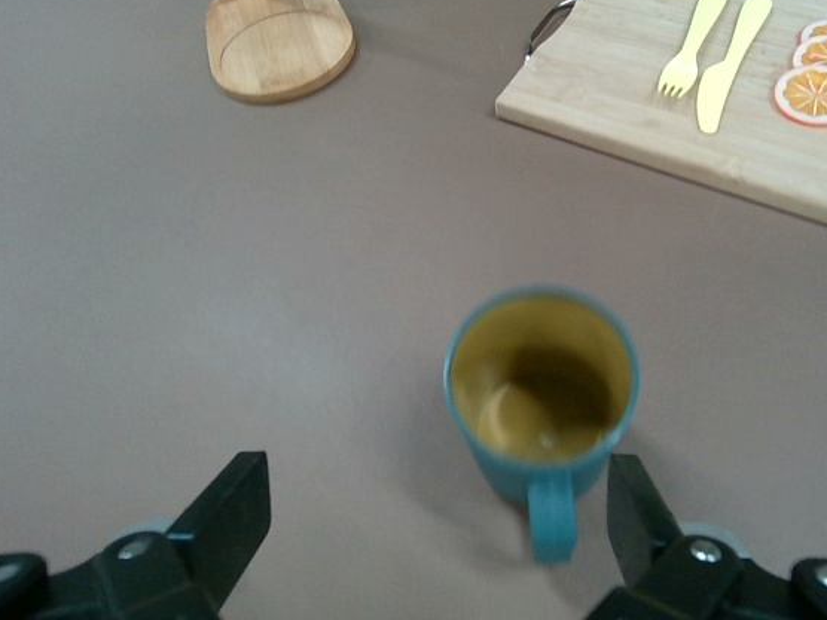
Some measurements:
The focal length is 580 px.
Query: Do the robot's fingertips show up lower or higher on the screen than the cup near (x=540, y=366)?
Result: lower
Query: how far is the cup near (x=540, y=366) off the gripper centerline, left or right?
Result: 4.7 cm to the right
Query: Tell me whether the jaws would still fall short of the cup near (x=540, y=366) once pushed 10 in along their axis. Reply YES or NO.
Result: NO
